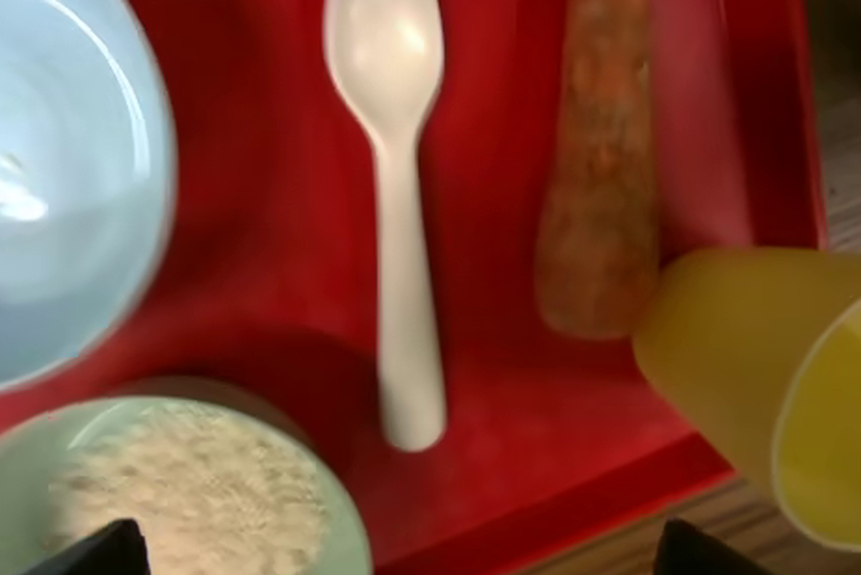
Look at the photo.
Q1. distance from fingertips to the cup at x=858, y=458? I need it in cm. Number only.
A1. 15.0

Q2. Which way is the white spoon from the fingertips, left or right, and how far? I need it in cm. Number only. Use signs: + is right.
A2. -0.6

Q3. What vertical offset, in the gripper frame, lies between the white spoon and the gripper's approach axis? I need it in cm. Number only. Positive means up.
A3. +7.4

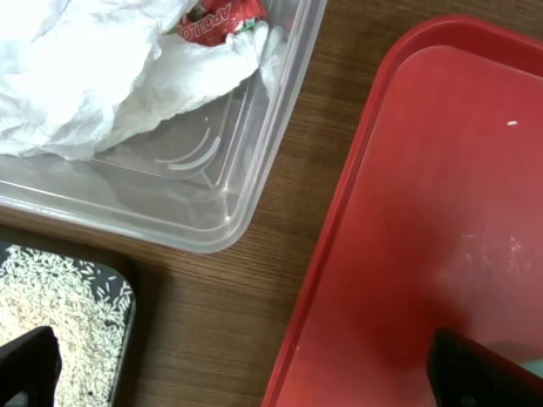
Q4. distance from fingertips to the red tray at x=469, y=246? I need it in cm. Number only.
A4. 23.9

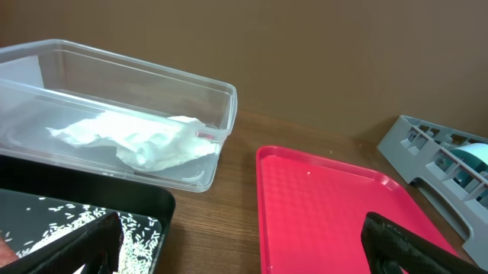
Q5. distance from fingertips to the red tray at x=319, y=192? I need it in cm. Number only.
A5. 34.7

